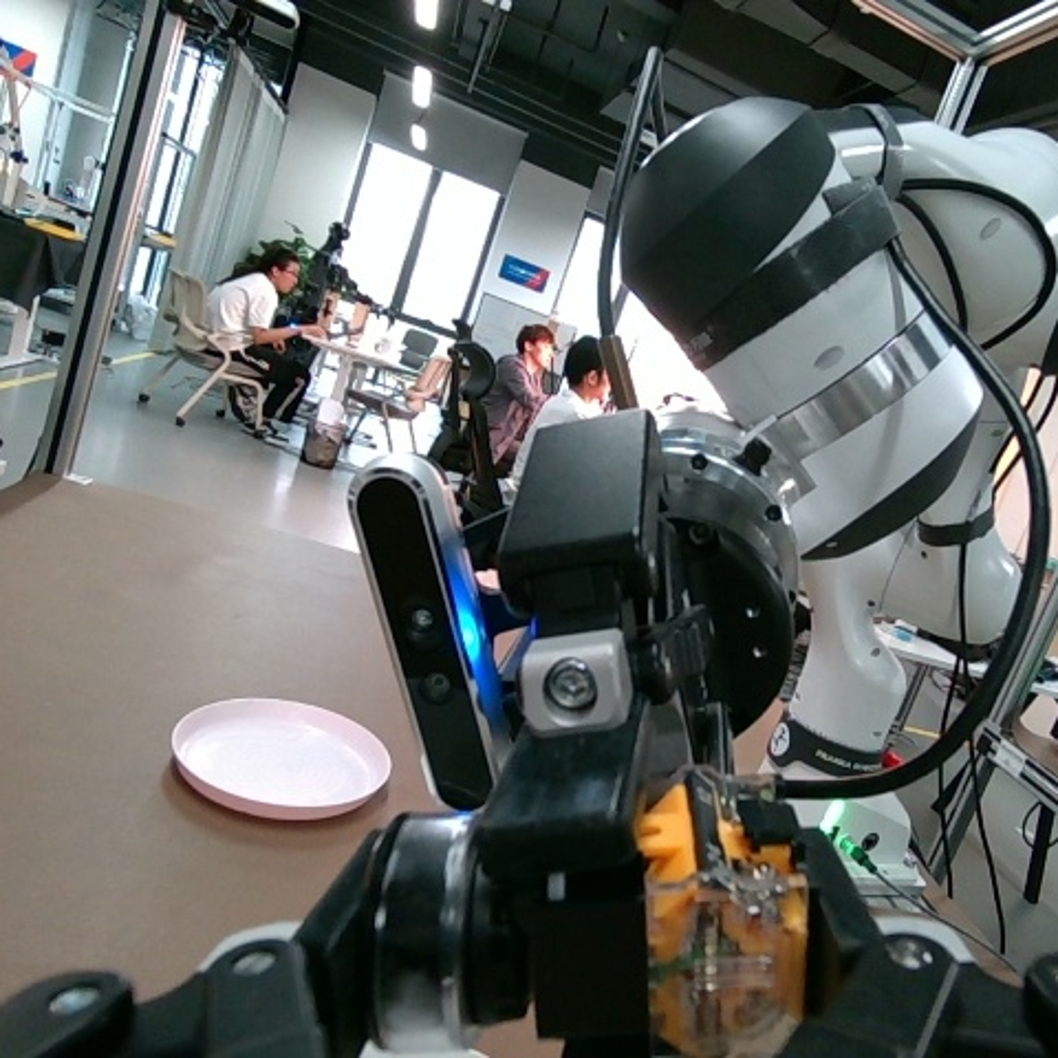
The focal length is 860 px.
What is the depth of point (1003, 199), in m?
0.428
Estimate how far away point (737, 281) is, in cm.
28.6
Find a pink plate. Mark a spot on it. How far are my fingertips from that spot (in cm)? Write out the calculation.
Where the fingertips would meet: pixel (601, 861), depth ≈ 16.4 cm
Pink plate: pixel (274, 759), depth ≈ 75.7 cm
Ahead = object depth − fingertip depth = 75.7 − 16.4 = 59.3 cm
Right of the fingertips ≈ -32.9 cm
Down from the fingertips ≈ 13.4 cm
Total distance = √(ahead² + right² + down²) = √(59.3² + (-32.9)² + 13.4²) = 69.1 cm
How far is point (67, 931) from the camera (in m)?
0.529
